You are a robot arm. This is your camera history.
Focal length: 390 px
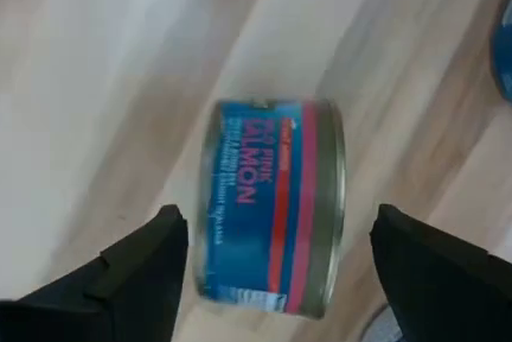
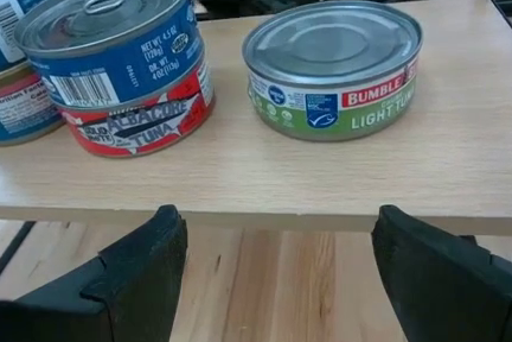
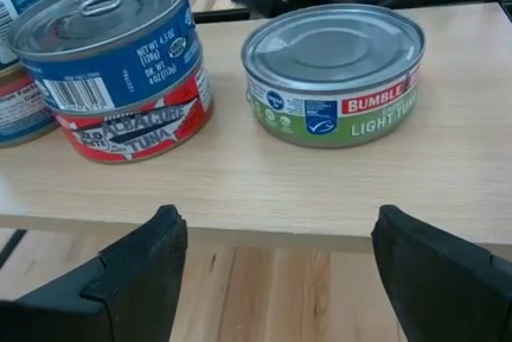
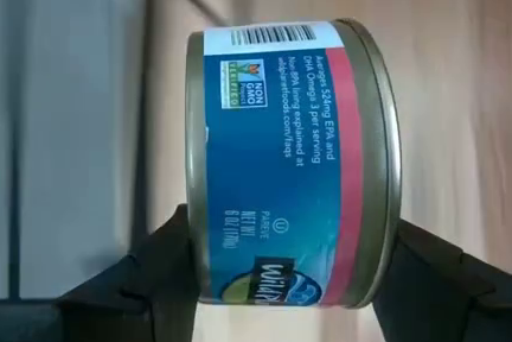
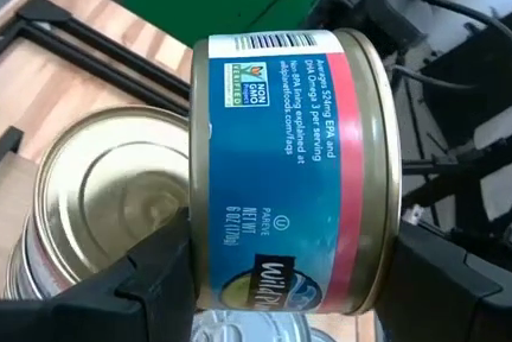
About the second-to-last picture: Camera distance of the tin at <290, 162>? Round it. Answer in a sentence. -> I'd say 8 cm.
